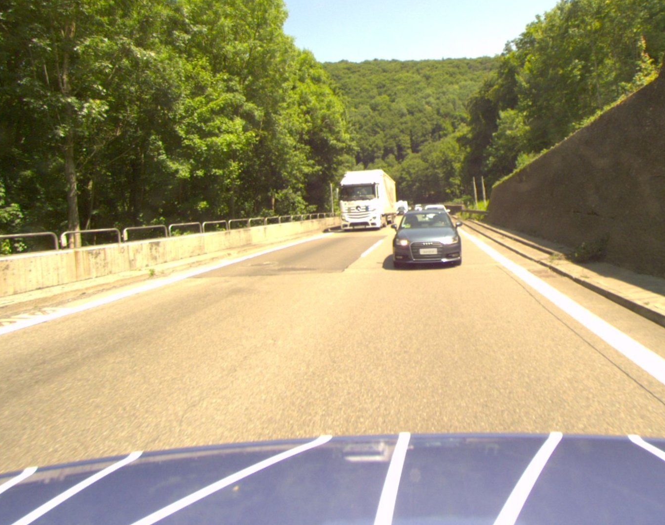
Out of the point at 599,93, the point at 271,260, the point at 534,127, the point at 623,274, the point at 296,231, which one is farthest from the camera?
the point at 534,127

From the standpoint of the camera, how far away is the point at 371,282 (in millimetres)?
9924

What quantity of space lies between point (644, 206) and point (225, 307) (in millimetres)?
7921

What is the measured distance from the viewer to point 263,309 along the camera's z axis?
8029mm

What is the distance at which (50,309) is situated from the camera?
9.19 m

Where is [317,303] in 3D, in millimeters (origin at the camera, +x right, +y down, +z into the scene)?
(-167, 687, 8168)

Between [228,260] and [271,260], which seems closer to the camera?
[271,260]

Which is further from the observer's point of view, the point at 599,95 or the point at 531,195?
the point at 599,95

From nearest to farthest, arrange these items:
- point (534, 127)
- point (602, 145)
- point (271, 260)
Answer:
point (602, 145)
point (271, 260)
point (534, 127)

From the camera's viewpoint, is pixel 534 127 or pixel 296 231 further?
pixel 534 127

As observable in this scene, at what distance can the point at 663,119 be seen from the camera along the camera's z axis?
24.3ft

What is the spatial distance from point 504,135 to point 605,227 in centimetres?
6998

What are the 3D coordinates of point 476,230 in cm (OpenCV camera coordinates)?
(773, -169, 2254)

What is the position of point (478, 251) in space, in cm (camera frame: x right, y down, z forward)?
(466, -32, 1346)

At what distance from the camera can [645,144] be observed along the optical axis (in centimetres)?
795

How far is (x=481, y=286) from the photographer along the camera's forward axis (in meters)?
8.14

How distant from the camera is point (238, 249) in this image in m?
18.6

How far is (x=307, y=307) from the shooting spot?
26.1 feet

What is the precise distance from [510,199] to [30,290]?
18858mm

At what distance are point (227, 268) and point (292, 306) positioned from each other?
21.5ft

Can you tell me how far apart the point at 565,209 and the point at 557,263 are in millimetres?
3573

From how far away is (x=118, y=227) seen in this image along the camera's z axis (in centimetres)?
3088

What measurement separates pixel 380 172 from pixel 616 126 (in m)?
21.3
